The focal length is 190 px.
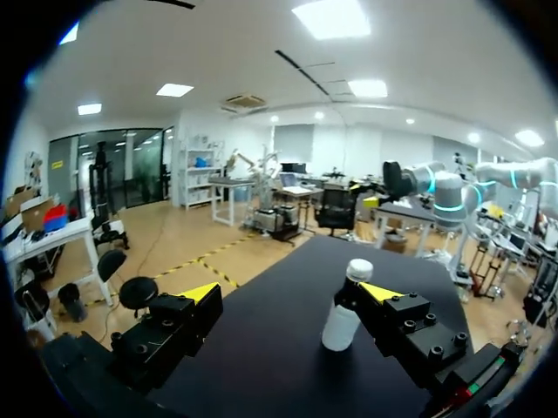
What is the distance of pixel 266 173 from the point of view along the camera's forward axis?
2.969 meters

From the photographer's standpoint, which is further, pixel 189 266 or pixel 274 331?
pixel 189 266

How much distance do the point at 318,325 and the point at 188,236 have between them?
2.822 m

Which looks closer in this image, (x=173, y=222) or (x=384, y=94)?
(x=384, y=94)

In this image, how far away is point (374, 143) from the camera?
3824mm

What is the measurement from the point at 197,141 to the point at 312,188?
127.41 inches

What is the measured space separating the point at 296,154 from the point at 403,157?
295.3cm

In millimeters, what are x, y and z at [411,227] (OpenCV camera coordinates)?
(2741, 269, 3343)

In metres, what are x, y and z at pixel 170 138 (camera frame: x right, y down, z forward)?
(-3.371, -2.285, 4.353)

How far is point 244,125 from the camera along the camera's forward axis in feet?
15.985

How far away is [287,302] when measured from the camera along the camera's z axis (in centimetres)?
45.8

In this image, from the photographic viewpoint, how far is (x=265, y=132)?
18.057 ft

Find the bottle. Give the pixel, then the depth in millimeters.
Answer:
(340, 320), 267 millimeters

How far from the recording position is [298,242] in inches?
108.36

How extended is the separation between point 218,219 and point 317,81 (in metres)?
2.971

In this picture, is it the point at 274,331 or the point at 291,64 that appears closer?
the point at 274,331

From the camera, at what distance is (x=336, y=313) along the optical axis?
27.2 centimetres

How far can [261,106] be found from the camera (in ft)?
12.120
